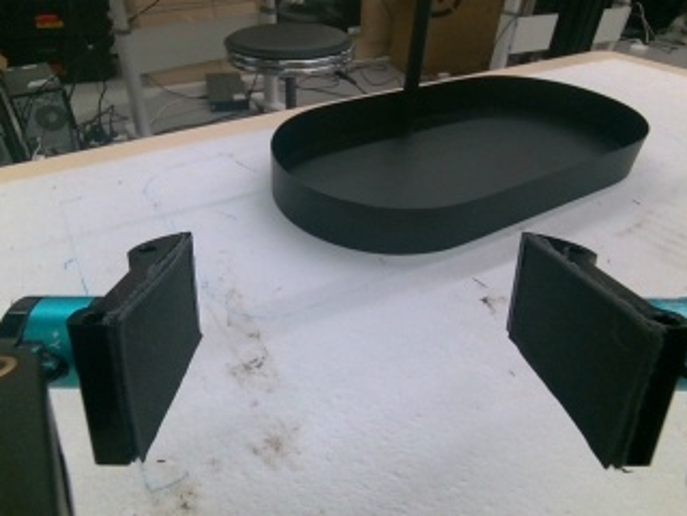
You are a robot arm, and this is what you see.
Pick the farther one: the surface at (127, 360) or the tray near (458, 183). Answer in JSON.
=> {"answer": "tray near (458, 183)"}
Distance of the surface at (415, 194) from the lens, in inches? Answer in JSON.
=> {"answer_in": 12.7}
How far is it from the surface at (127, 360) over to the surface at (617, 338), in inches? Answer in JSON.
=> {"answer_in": 3.1}
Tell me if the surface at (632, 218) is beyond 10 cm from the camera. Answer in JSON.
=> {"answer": true}
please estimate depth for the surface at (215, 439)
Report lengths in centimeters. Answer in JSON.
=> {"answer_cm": 17.1}
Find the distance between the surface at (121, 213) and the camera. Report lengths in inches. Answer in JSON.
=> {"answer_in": 11.4}
